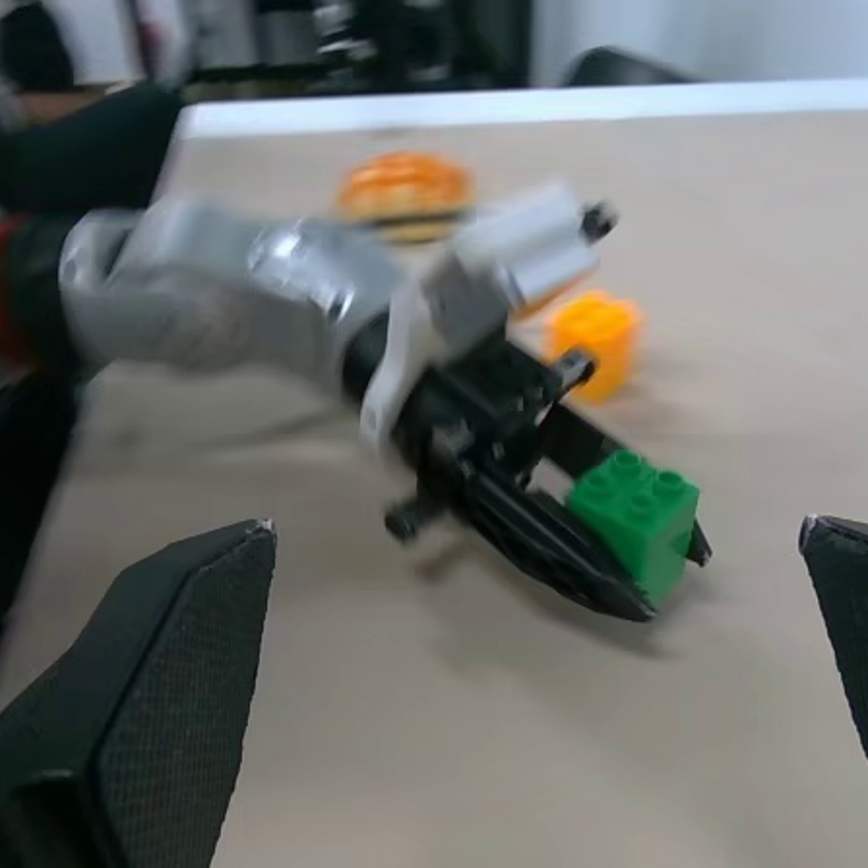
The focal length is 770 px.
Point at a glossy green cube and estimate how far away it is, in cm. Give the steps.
Pixel: (638, 504)
Endpoints: (601, 463), (685, 557)
Size in pixels = √((685 − 601)² + (557 − 463)²) = 126 px
Actual size ≈ 4.3 cm
Distance = focal length × actual size ÷ size in pixels = 770 × 4.3 ÷ 126 = 26.3 cm
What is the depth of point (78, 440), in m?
0.344
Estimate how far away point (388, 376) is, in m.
0.263
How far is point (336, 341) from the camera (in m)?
0.280
